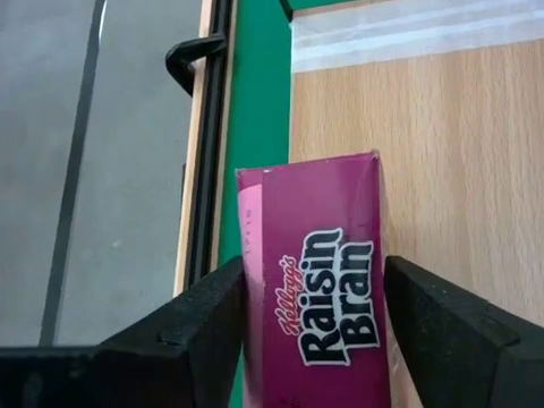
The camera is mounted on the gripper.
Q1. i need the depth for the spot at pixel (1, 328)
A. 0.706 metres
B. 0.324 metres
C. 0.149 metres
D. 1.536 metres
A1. D.

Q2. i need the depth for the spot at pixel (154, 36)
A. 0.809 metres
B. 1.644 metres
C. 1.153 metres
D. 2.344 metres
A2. B.

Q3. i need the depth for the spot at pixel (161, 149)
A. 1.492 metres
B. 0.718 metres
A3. A.

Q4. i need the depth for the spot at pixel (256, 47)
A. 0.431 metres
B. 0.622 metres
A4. A.

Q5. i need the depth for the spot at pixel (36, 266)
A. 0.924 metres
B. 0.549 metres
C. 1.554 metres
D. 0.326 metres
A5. C.

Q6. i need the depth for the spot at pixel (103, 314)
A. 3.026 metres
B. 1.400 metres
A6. B.

